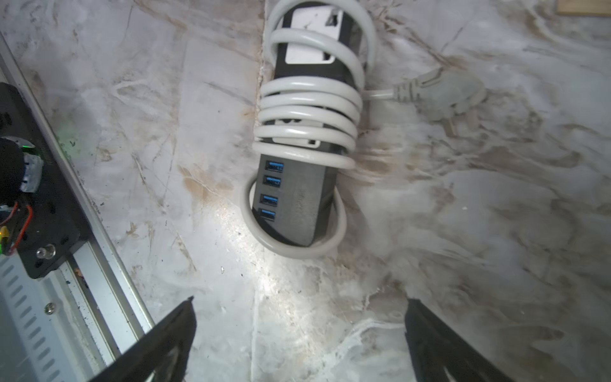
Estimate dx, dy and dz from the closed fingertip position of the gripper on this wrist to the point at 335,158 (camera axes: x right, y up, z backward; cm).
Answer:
(2.0, 6.8, -3.4)

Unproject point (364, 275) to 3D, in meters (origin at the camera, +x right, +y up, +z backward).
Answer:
(0.051, -0.064, -0.170)

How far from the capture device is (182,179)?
201 millimetres

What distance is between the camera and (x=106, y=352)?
19.9 centimetres

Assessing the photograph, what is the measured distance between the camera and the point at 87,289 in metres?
0.210

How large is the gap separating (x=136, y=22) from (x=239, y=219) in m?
0.226

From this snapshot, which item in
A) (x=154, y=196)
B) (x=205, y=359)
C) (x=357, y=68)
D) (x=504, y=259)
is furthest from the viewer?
(x=154, y=196)

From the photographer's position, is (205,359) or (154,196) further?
(154,196)

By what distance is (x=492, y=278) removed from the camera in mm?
156

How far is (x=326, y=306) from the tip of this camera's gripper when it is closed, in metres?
0.088

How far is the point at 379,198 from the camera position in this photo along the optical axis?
0.172m

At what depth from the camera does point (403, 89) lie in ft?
0.563

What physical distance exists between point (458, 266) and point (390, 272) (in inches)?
1.92

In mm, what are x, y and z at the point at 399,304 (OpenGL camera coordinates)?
(76, -82, -164)

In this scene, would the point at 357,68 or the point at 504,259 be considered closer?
the point at 357,68

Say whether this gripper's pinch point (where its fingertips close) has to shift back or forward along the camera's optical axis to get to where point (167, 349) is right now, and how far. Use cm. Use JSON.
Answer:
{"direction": "back", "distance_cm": 1.9}

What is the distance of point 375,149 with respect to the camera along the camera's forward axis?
0.577 ft

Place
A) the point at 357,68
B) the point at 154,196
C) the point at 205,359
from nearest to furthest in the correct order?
the point at 357,68, the point at 205,359, the point at 154,196

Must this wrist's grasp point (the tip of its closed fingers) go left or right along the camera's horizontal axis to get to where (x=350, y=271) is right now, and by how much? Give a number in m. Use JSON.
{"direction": "right", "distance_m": 0.039}

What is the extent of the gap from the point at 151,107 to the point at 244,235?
15.4cm

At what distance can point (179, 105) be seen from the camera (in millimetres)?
208

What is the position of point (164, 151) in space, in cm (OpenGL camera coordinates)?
(-13.3, 3.4, -20.7)

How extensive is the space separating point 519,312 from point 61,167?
42.6cm

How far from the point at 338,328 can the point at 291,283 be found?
1.92 inches

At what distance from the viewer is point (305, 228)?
137 millimetres

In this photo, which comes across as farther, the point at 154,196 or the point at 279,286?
the point at 154,196

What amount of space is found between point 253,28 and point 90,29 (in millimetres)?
191
